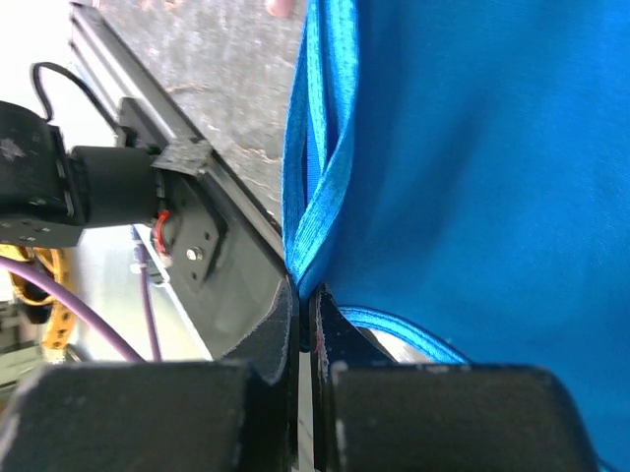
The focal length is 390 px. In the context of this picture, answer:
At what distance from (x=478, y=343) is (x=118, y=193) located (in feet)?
0.83

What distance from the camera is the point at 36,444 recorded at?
3.0cm

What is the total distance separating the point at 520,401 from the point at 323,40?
130mm

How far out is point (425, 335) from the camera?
16.4cm

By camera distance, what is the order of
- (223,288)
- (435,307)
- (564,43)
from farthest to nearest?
1. (223,288)
2. (435,307)
3. (564,43)

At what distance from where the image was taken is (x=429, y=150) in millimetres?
150

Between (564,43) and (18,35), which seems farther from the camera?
(18,35)

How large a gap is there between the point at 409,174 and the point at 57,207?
222 mm

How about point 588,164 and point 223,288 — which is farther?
point 223,288

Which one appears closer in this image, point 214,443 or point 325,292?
point 214,443

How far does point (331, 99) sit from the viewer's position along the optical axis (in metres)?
0.14

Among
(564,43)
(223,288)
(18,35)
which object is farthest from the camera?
(18,35)

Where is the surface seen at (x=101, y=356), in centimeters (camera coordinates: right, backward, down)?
(-30.4, -54.9, 17.2)

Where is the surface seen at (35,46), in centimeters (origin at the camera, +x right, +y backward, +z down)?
(-34.6, -47.5, -23.8)

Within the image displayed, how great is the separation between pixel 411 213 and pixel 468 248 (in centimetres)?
2.6

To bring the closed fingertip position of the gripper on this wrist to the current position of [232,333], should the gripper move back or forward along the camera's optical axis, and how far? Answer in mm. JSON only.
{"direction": "forward", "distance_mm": 125}

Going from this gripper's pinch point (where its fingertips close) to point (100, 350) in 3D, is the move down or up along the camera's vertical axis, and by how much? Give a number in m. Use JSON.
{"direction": "down", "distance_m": 0.143}

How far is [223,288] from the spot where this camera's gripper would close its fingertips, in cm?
14.4

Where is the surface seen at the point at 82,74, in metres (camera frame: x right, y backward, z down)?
(-0.287, -0.473, -0.202)

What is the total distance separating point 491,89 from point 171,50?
0.26 metres

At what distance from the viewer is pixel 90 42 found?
1.439 feet

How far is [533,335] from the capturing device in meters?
0.14

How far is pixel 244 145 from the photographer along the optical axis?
0.802ft

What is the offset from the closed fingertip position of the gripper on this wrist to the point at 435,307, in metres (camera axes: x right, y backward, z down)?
(0.054, -0.013, 0.009)

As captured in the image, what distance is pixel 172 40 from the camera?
297 mm

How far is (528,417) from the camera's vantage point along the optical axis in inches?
1.23

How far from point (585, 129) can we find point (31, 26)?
1.923 feet
